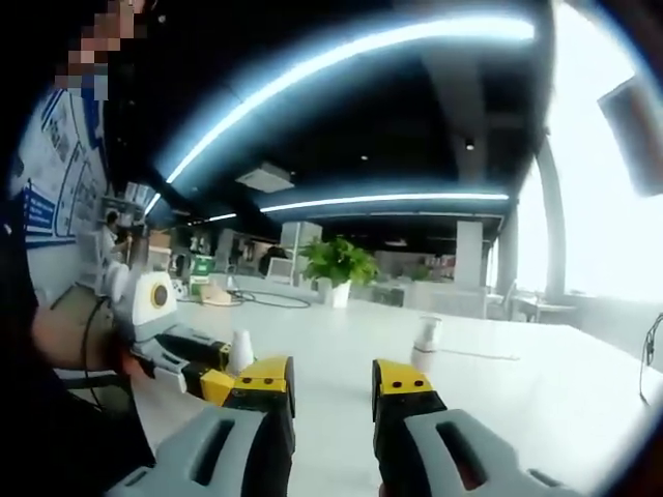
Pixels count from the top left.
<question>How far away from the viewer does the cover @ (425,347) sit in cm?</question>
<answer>24.9 cm</answer>
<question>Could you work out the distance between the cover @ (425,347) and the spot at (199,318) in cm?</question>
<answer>51.1 cm</answer>
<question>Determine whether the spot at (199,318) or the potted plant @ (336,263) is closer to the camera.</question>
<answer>The spot at (199,318)</answer>
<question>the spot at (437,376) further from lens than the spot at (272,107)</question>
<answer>No</answer>
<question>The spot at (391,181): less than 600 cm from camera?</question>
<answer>Yes</answer>
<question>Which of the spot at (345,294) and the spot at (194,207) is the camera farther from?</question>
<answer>The spot at (194,207)</answer>
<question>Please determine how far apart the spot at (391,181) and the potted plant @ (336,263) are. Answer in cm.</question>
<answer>306.5 cm</answer>
